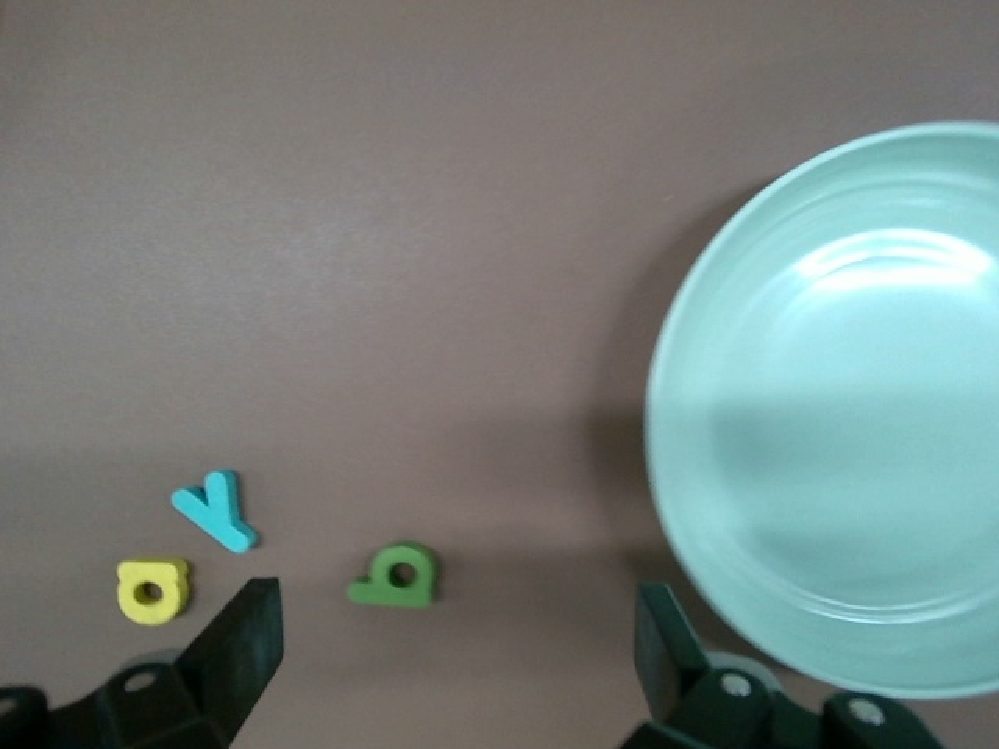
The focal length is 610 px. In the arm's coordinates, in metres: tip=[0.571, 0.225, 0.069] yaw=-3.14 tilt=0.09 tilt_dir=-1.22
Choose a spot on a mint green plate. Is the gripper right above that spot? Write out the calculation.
Mint green plate: at (843, 406)
Going straight down, the gripper lands at: (480, 522)
Error right in the image ~ 0.138 m
Error up in the image ~ 0.045 m
Image right, in the arm's axes = (cos(yaw), sin(yaw)) = (cos(-3.14), sin(-3.14)) = (-1.000, -0.002)
Image up, in the arm's axes = (-sin(yaw), cos(yaw)) = (0.002, -1.000)
Move = error right * image right + error up * image up = 0.138 * (-1.000, -0.002) + 0.045 * (0.002, -1.000) = (-0.138, -0.045) m
Target = tip + move = (0.571, 0.225) + (-0.138, -0.045) = (0.433, 0.180) m
Distance to move = sqrt((-0.138)**2 + (-0.045)**2) = 0.145 m
Lined up (within 0.02 m)? 0.145 >= 0.02, so no
